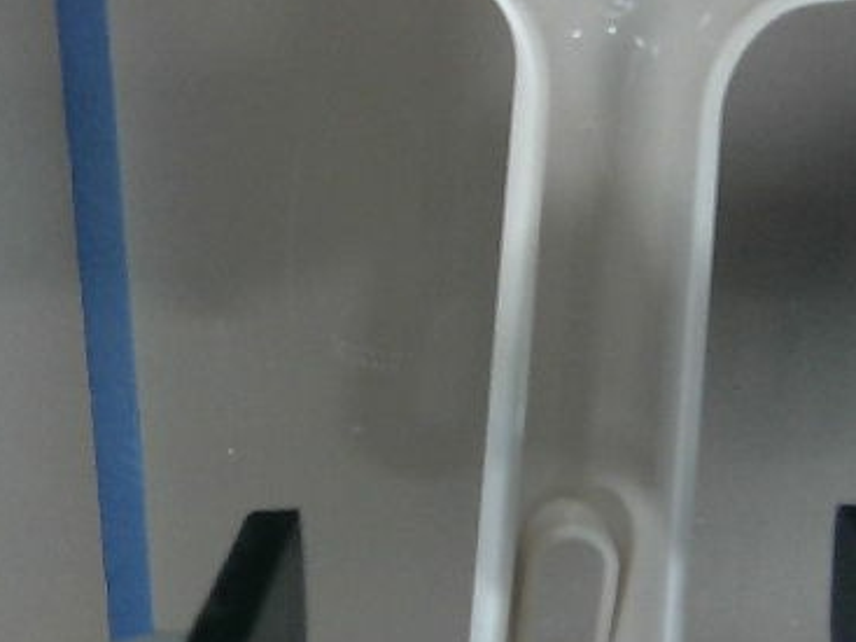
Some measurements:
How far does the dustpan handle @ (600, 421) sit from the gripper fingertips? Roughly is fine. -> Roughly 5 cm
